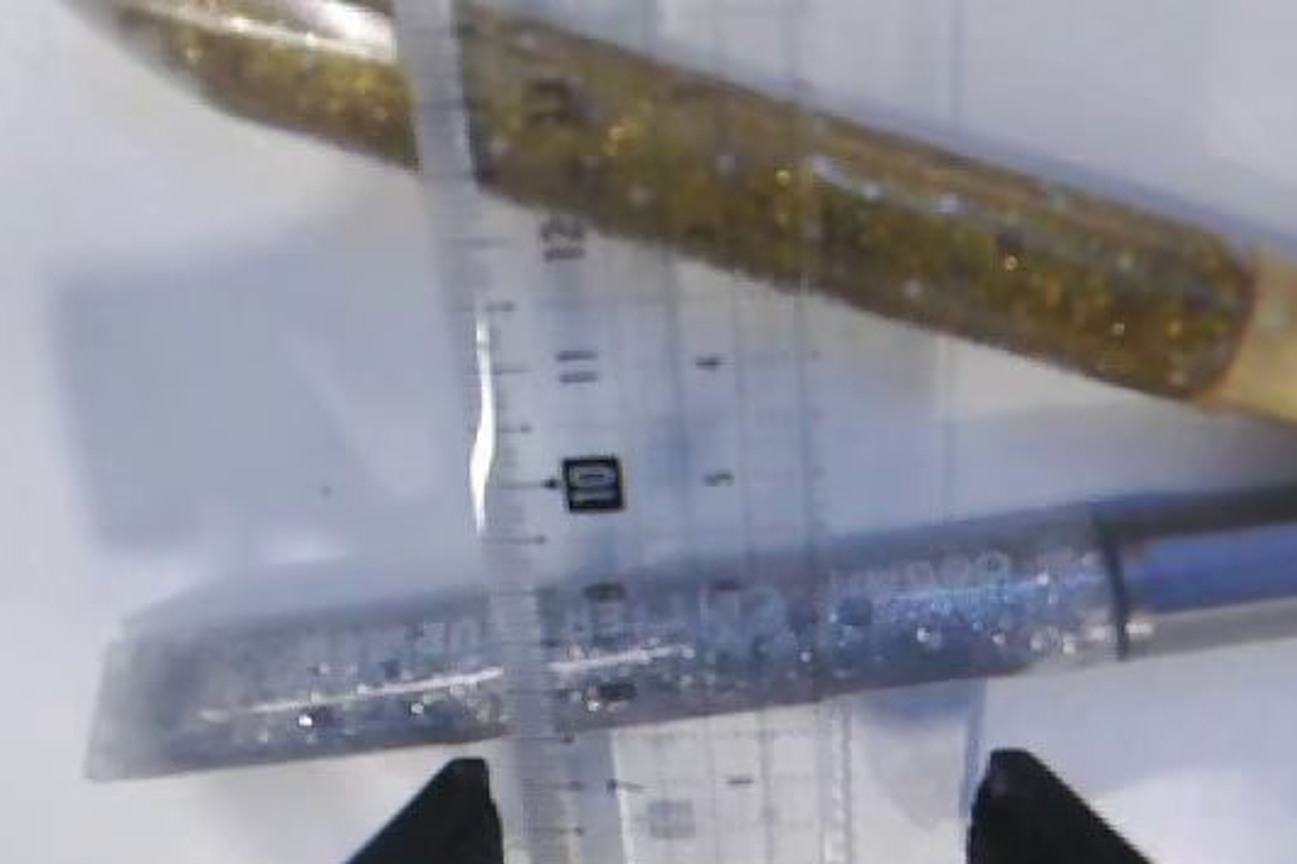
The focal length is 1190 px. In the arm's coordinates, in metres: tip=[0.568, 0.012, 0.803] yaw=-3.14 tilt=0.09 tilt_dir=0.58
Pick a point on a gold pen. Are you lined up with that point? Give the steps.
Gold pen: at (667, 156)
Going straight down, the gripper lands at: (729, 772)
Gap right in the picture ~ -0.005 m
Gap up in the picture ~ 0.061 m
Picture right, in the arm's axes = (cos(yaw), sin(yaw)) = (cos(-3.14), sin(-3.14)) = (-1.000, -0.002)
Picture up, in the arm's axes = (-sin(yaw), cos(yaw)) = (0.002, -1.000)
Move = gap right * picture right + gap up * picture up = -0.005 * (-1.000, -0.002) + 0.061 * (0.002, -1.000) = (0.005, -0.061) m
Goal = tip + move = (0.568, 0.012) + (0.005, -0.061) = (0.573, -0.049) m
Distance to move = sqrt(0.005**2 + (-0.061)**2) = 0.061 m
Lined up (within 0.02 m)? 0.061 >= 0.02, so no
